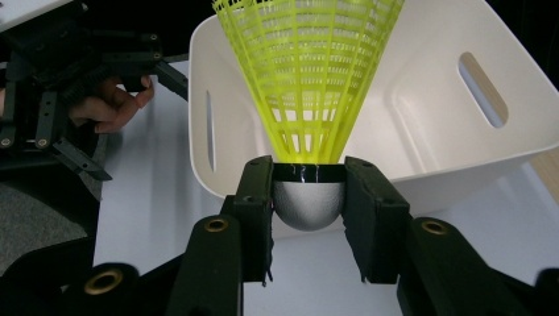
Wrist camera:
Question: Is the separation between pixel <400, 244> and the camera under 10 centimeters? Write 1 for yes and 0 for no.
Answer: 1

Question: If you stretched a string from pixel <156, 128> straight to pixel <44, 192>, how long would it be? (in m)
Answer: about 0.194 meters

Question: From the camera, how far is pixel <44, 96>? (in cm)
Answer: about 21.8 centimeters

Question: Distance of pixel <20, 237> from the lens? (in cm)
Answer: about 103.8 centimeters

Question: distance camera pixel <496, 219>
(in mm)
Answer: about 308 millimeters

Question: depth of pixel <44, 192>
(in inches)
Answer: about 15.9 inches

